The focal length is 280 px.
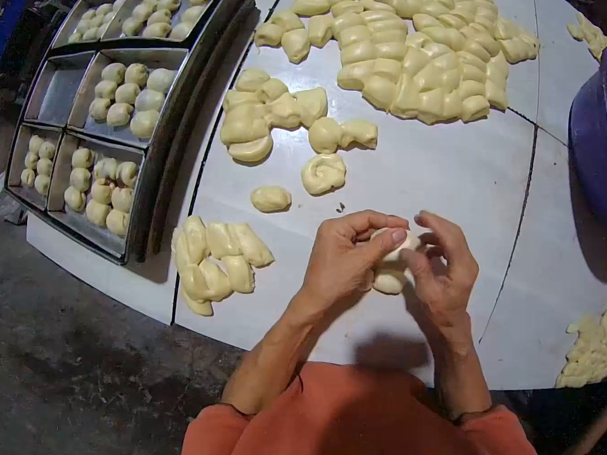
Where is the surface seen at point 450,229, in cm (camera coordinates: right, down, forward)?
(14.5, 0.1, 25.0)

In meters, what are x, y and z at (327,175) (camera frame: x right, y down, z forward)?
(0.030, -0.067, 0.358)

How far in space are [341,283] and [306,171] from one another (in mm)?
164

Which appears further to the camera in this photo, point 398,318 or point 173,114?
point 398,318

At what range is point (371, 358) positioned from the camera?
375 millimetres

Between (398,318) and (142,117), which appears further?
(398,318)

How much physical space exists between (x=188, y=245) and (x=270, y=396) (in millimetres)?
230

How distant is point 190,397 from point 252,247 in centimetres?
54.8

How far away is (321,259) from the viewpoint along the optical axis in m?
0.275

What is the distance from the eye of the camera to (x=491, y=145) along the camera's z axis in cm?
35.1

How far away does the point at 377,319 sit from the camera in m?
0.375

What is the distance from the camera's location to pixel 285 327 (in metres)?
0.289

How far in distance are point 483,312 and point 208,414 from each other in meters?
0.428

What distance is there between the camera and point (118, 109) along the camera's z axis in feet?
1.046

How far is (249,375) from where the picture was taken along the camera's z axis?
29.7 centimetres

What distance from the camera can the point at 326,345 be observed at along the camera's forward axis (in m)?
0.381

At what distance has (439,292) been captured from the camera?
0.259 m

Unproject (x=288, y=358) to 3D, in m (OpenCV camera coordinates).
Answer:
(-0.021, 0.154, 0.302)

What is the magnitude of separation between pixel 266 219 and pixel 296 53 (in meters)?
0.247

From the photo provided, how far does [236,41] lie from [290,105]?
0.163 metres
